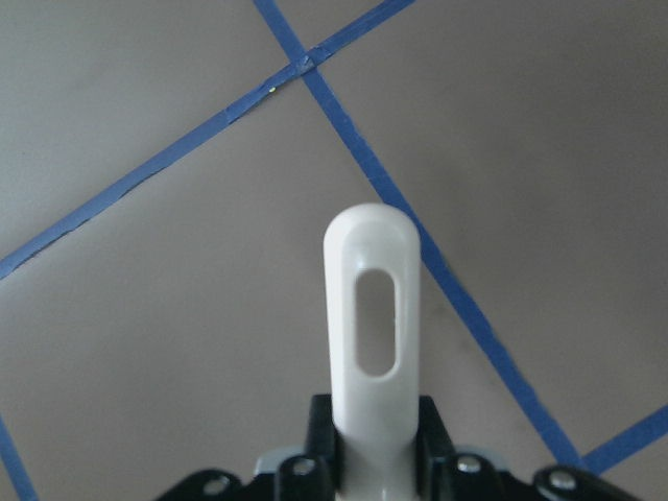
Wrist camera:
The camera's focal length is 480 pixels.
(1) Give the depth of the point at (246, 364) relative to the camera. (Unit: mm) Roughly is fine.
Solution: 242 millimeters
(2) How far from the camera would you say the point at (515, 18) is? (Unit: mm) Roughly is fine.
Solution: 247 millimeters
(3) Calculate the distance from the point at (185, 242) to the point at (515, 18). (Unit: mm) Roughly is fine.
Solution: 206 millimeters
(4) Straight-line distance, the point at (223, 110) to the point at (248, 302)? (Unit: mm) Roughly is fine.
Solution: 105 millimeters
